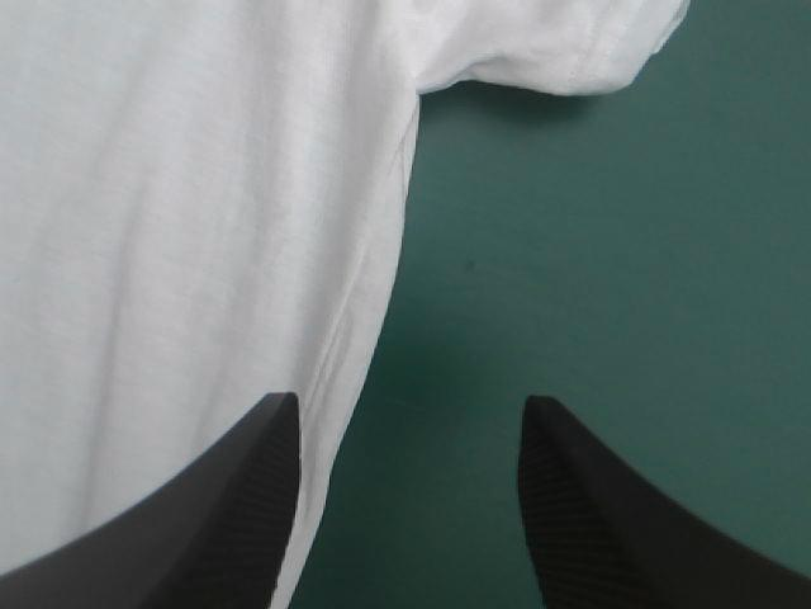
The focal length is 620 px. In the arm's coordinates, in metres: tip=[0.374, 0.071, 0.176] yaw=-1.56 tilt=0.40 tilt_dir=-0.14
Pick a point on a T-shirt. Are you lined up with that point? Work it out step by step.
T-shirt: pixel (207, 155)
Spot straight below the gripper: (390, 376)
Offset right in the image ≈ -0.062 m
Offset up in the image ≈ 0.073 m
Image right, in the arm's axes = (cos(yaw), sin(yaw)) = (cos(-1.56), sin(-1.56)) = (0.011, -1.000)
Image up, in the arm's axes = (-sin(yaw), cos(yaw)) = (1.000, 0.011)
Move = offset right × image right + offset up × image up = -0.062 × (0.011, -1.000) + 0.073 × (1.000, 0.011) = (0.072, 0.063) m
New position = tip + move = (0.374, 0.071) + (0.072, 0.063) = (0.446, 0.134) m
Distance to move = √(0.072² + 0.063²) = 0.096 m
Lined up (within 0.02 m)? 0.096 ≥ 0.02, so no
